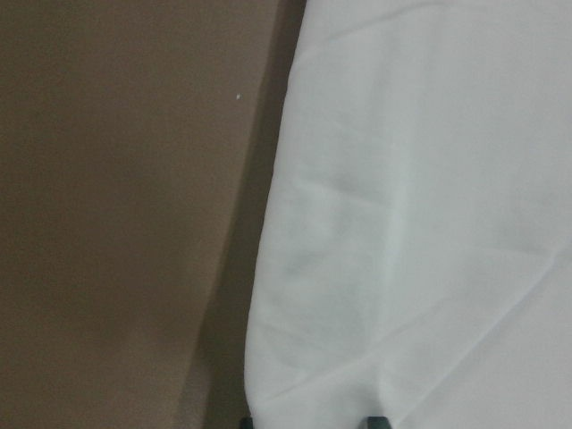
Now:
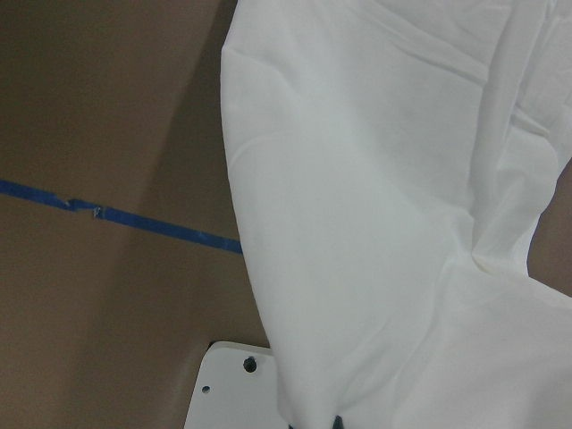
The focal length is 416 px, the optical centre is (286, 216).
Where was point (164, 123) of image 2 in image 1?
out of view
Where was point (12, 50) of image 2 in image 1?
out of view
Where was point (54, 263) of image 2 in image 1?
out of view
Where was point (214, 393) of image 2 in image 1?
out of view
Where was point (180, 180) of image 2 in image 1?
out of view
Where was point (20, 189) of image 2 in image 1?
out of view
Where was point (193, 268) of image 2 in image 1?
out of view
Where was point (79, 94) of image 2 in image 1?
out of view
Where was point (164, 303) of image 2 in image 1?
out of view
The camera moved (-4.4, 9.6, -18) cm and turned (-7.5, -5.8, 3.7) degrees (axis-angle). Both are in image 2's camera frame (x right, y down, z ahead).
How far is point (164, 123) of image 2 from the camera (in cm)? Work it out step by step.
In image 1: out of view, so can't triangulate
Depth by eye ~ 32.3 cm
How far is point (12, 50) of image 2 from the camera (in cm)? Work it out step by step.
In image 1: out of view, so can't triangulate
Depth by eye ~ 30.1 cm
